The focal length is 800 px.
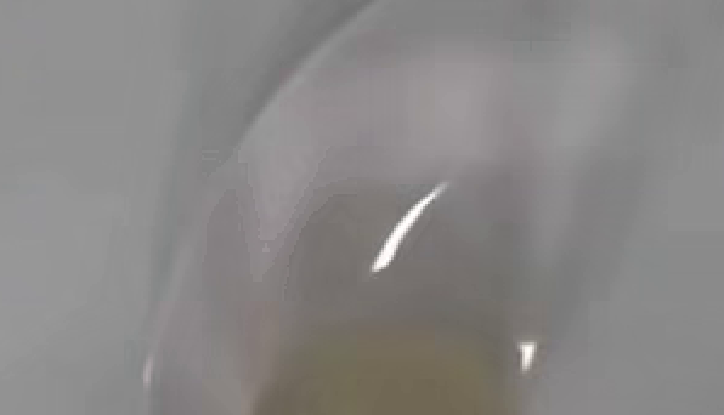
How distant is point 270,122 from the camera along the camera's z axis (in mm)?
227

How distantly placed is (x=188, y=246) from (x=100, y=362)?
6.0cm

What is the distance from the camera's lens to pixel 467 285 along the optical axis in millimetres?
244

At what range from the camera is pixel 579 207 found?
9.54 inches

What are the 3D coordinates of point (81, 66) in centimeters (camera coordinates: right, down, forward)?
(-8.8, -4.4, 25.7)

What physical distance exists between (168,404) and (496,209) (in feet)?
0.37

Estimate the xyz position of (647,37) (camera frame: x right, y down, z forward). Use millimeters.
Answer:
(81, -48, 232)

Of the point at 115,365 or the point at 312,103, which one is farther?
the point at 115,365

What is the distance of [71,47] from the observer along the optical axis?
25.8cm

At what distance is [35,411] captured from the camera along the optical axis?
255 mm

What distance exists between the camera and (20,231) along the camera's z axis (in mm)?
257

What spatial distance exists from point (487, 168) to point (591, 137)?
1.26 inches

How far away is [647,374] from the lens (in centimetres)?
24.2

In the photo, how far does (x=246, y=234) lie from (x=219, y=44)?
0.207 ft

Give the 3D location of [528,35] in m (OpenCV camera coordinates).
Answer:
(0.047, -0.048, 0.232)

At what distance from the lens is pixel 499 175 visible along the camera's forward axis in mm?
242

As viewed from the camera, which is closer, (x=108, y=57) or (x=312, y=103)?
(x=312, y=103)

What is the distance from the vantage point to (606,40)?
23.3 centimetres

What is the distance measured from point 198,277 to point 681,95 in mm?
149

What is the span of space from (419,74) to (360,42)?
1.9 cm
